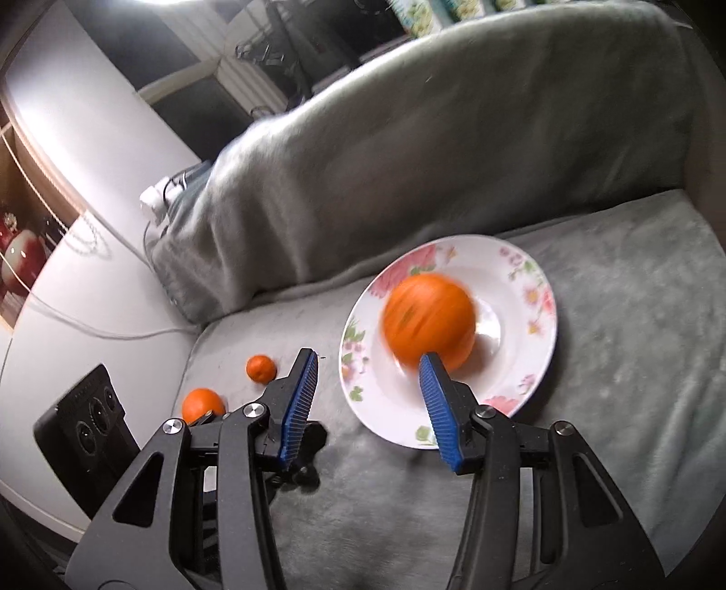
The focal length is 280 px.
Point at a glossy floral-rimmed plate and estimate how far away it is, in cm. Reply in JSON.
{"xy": [510, 289], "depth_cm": 19.7}
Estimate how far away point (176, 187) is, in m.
0.339
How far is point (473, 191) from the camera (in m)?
0.230
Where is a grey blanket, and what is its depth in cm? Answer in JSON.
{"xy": [507, 121], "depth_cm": 16.8}
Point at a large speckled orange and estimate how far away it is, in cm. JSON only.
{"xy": [429, 314], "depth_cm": 17.0}
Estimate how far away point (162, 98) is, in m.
0.518
